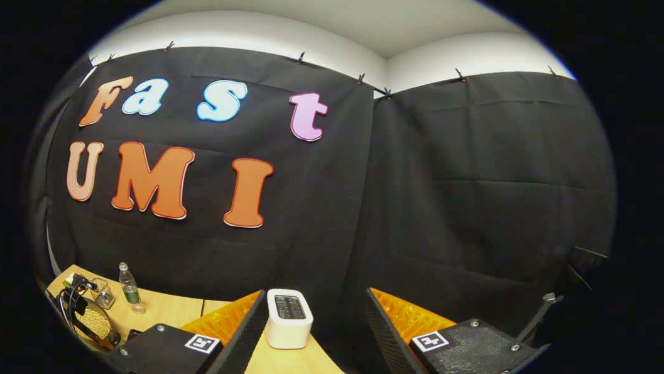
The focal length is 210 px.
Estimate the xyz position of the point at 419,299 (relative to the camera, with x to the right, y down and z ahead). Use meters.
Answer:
(0.382, 0.520, 0.664)

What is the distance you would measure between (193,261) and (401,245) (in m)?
0.907

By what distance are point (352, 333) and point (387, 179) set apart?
97.7cm

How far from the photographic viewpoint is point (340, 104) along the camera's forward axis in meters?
1.002

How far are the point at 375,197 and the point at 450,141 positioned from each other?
496 millimetres

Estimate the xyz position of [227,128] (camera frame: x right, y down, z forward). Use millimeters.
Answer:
(-413, -278, 701)

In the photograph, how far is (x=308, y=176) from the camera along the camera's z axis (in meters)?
0.884

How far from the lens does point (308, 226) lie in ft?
2.884

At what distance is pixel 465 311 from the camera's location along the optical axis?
49.2 centimetres

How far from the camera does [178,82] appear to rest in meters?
0.574

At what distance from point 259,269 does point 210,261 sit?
224 mm

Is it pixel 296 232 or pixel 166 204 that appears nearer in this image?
pixel 166 204

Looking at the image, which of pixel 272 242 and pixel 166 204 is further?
pixel 272 242

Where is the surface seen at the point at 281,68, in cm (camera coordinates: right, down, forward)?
(-24.0, -69.9, 83.9)

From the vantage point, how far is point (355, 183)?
1009 mm

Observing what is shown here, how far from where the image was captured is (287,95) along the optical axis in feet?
2.770

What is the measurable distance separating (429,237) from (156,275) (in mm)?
1176

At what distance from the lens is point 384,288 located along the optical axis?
816 mm

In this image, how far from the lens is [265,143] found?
2.583 feet

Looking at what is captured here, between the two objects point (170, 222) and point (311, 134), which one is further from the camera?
point (311, 134)

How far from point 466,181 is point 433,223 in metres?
0.238
